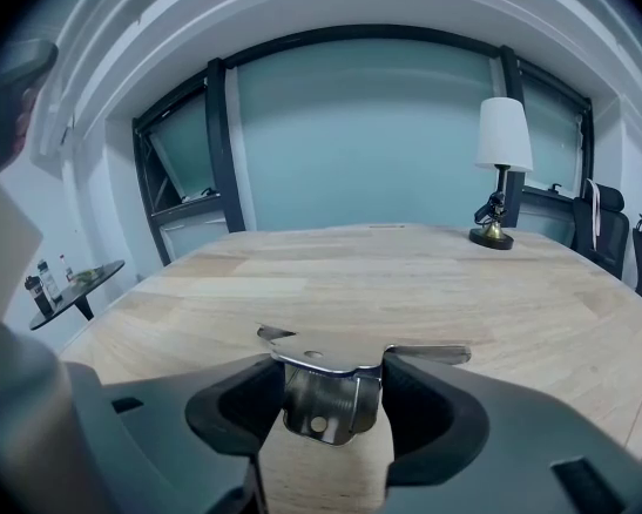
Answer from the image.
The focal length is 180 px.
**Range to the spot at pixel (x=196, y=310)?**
24.5 centimetres.

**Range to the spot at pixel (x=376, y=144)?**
81.2 centimetres.

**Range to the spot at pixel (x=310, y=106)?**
78.9 centimetres.

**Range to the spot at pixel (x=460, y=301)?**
19.7 centimetres.

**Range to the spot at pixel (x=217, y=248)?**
56.9 centimetres.

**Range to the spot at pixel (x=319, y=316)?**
21.2 centimetres.

